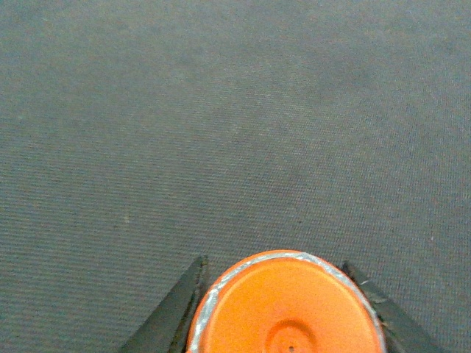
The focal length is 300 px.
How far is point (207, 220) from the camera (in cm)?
17.4
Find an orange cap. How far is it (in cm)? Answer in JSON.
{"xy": [282, 301], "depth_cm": 7.0}
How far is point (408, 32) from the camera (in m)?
0.301
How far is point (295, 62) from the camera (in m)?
0.266
